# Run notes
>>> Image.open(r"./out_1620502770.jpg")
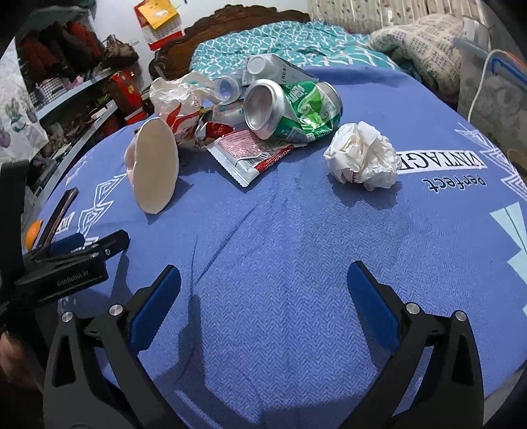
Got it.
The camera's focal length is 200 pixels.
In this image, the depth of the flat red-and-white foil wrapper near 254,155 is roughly 188 mm.
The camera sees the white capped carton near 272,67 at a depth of 192 mm.
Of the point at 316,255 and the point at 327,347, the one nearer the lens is the point at 327,347.
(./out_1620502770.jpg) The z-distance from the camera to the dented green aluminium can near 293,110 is 167 mm.
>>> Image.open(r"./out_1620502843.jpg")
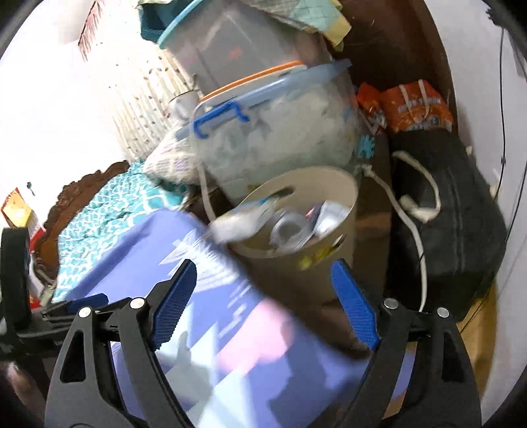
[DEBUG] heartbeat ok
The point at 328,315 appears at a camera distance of 311 mm.
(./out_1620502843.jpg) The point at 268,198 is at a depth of 403 mm.
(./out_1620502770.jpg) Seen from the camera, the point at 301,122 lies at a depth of 193 mm.
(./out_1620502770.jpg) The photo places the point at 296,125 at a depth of 170 mm.
